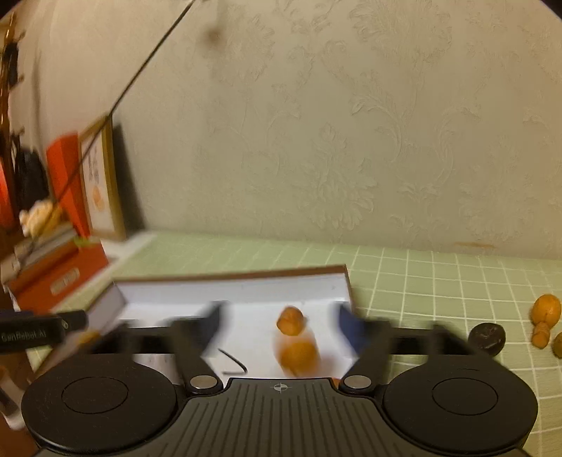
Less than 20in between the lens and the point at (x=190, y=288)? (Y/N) Y
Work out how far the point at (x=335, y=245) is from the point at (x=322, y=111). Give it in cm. Approximately 20.7cm
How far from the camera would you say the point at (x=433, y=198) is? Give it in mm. Approximately 334mm
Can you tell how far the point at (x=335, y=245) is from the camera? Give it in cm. Approximately 40.6cm
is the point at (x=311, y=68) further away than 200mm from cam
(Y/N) Y
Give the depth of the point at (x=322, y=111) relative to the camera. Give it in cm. Approximately 34.9cm
